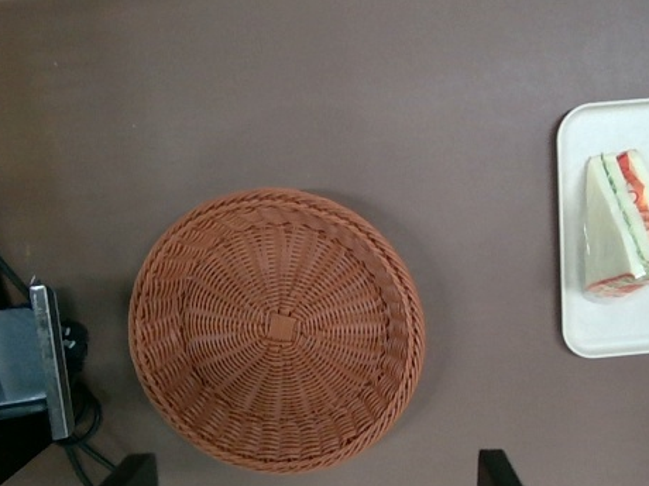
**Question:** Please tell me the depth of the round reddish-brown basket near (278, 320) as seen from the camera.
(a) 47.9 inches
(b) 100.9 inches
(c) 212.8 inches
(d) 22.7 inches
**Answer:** (d) 22.7 inches

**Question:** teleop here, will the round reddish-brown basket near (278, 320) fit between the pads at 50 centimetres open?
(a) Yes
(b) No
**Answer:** (a) Yes

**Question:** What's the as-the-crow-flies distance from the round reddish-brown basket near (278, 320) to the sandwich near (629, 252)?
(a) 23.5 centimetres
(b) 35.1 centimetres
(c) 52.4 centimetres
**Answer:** (b) 35.1 centimetres

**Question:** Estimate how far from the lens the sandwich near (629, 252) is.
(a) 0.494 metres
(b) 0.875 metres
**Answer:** (a) 0.494 metres

